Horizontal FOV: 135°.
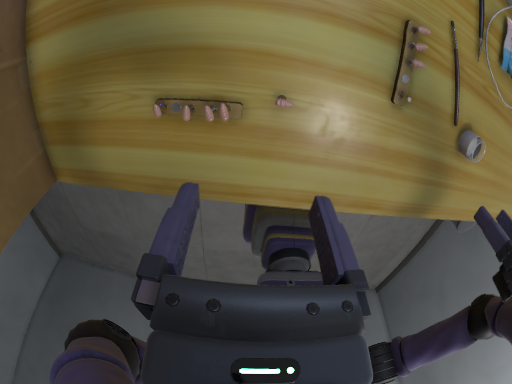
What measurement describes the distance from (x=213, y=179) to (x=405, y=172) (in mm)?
313

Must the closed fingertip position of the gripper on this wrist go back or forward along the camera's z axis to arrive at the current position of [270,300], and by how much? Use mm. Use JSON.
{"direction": "back", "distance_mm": 68}

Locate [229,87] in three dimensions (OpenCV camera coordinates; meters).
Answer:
(-0.031, -0.122, 0.232)

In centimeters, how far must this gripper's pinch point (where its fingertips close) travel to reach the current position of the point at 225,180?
19.2

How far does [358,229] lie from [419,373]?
163.9cm

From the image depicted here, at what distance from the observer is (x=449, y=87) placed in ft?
0.668

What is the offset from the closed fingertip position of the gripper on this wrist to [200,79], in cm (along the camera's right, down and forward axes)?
(-6.5, -13.6, 9.4)

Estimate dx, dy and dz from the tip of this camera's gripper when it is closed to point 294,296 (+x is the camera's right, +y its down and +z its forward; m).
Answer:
(0.012, 0.030, -0.066)

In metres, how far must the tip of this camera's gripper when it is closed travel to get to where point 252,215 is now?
0.550

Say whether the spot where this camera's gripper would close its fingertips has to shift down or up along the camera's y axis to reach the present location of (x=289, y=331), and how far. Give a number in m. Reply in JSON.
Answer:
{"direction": "down", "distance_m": 0.037}

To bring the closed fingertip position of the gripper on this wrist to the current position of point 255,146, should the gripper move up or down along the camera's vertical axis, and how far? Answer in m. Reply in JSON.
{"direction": "up", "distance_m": 0.065}

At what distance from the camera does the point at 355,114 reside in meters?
0.248

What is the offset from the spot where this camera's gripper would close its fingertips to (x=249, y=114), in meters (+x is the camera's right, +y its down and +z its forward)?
(-0.008, -0.099, 0.123)

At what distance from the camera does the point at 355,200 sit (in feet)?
1.114

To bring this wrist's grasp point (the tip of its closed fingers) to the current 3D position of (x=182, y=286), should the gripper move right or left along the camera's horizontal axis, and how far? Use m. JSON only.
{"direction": "left", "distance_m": 0.024}

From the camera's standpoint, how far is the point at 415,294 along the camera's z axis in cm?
154.1

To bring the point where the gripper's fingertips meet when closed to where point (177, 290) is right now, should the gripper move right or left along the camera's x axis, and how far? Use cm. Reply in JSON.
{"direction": "left", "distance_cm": 2.5}

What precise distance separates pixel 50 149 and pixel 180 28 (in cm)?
32.5

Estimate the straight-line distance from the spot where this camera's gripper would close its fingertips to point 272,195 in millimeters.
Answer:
204

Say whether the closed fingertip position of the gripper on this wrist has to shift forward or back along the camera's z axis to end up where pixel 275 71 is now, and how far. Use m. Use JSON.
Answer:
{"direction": "forward", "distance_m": 0.089}
